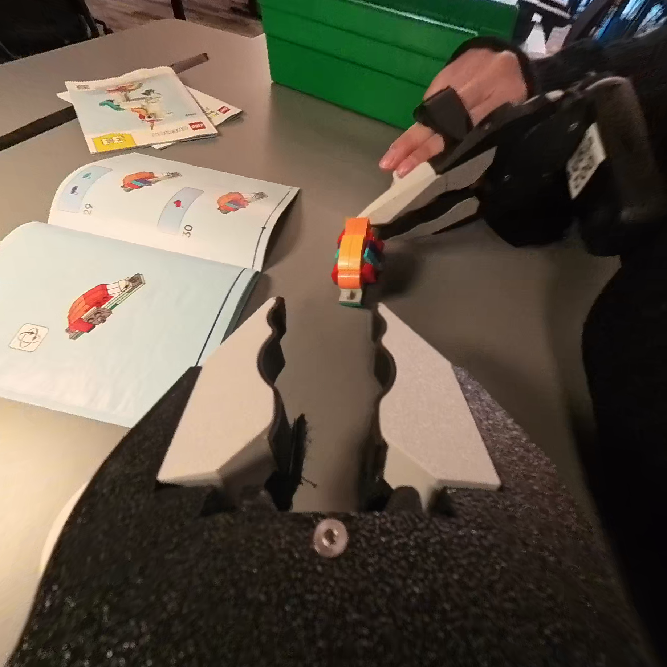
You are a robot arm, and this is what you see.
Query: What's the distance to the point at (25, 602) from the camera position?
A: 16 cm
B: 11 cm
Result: B
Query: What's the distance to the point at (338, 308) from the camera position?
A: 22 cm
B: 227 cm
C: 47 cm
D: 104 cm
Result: A
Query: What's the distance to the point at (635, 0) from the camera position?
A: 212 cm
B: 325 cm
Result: B
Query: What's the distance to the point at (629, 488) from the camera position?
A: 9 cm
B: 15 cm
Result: B
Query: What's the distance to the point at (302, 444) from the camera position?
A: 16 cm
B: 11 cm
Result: A
